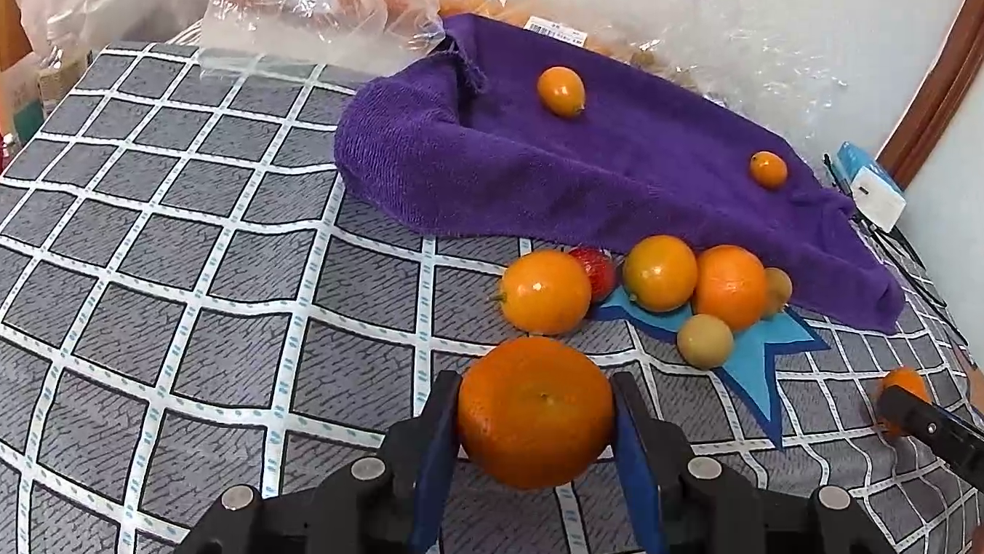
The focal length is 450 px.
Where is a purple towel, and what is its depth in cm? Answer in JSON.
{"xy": [454, 146], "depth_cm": 16.4}
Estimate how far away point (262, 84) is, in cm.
20.5
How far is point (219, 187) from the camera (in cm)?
15.5
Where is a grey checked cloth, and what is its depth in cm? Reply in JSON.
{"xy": [184, 314], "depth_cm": 11.4}
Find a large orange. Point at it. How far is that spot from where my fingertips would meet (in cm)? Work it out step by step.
Where the fingertips would meet: pixel (534, 385), depth: about 13.1 cm
Large orange: pixel (535, 406), depth: about 9.8 cm
Forward = object depth - fingertip depth = 9.8 - 13.1 = -3.3 cm
Right of the fingertips: about 0.0 cm
Down from the fingertips: about -0.4 cm
Distance = sqrt(forward^2 + right^2 + down^2) = sqrt((-3.3)^2 + 0.0^2 + (-0.4)^2) = 3.3 cm
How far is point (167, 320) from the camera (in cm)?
10.9
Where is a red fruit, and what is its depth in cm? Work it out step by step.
Position in the image: (600, 268)
Edges: (585, 246), (608, 294)
Span in the image = sqrt((608 - 585)^2 + (294 - 246)^2) = 53 px
True span: about 2.2 cm
Depth = focal length * true span / span in the image = 450 * 2.2 / 53 = 18.7 cm
